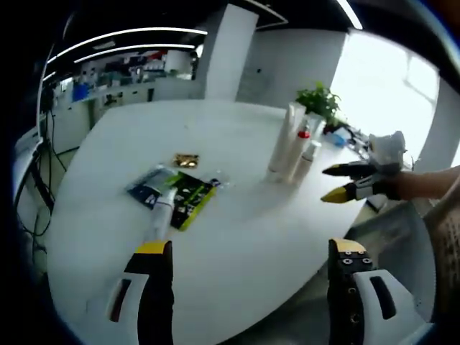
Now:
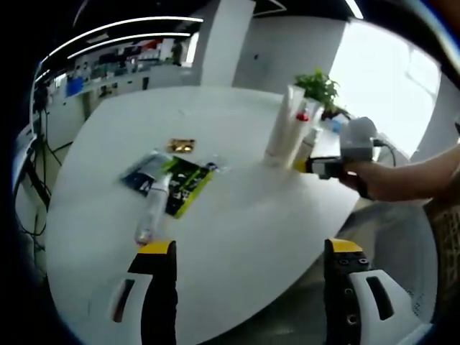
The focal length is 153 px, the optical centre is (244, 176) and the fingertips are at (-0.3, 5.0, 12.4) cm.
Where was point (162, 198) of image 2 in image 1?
[167, 212]
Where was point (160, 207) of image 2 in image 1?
[165, 220]
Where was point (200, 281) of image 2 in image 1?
[202, 290]
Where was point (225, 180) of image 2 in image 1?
[228, 195]
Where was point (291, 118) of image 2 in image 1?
[292, 135]
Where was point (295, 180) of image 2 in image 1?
[295, 196]
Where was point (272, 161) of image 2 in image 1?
[274, 177]
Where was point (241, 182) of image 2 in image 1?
[243, 198]
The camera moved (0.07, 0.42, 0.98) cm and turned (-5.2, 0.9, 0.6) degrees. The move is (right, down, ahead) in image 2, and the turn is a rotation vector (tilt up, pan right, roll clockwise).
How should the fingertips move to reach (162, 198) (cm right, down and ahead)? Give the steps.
In image 1: (167, 212)
Lens distortion: too large to triangulate
Depth ~ 18.8 cm
Right of the camera ~ -11.3 cm
Down from the camera ~ 3.0 cm
Offset = (right, down, depth) - fingertips = (-11.3, 3.0, 18.8) - (-0.3, 5.0, 12.4) = (-11.0, -2.0, 6.4) cm
Is that point where the fingertips would close? no
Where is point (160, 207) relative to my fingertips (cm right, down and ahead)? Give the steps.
In image 1: (165, 220)
Lens distortion: too large to triangulate
Depth ~ 17.8 cm
Right of the camera ~ -11.3 cm
Down from the camera ~ 4.0 cm
Offset = (right, down, depth) - fingertips = (-11.3, 4.0, 17.8) - (-0.3, 5.0, 12.4) = (-11.0, -1.0, 5.4) cm
Is that point where the fingertips would close? no
